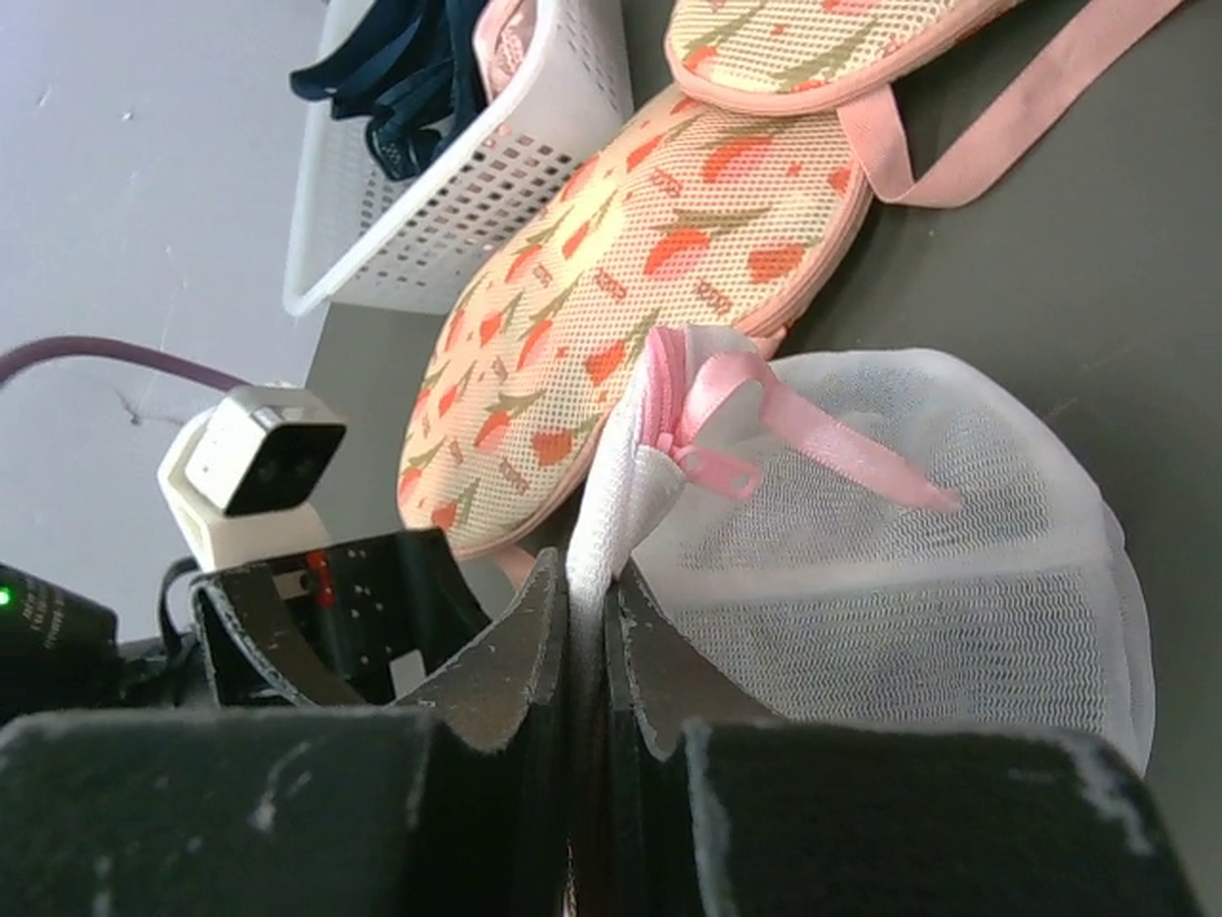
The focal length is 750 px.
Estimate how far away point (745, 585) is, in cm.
16.0
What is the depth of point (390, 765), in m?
0.032
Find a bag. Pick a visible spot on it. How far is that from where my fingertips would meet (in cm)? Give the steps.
Where the fingertips would meet: at (592, 566), depth: about 14.9 cm
Bag: at (711, 218), depth: about 30.6 cm
Forward = object depth - fingertip depth = 30.6 - 14.9 = 15.7 cm
Right of the fingertips: about 4.5 cm
Down from the fingertips: about -12.1 cm
Distance = sqrt(forward^2 + right^2 + down^2) = sqrt(15.7^2 + 4.5^2 + (-12.1)^2) = 20.3 cm
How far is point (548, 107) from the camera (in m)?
0.356
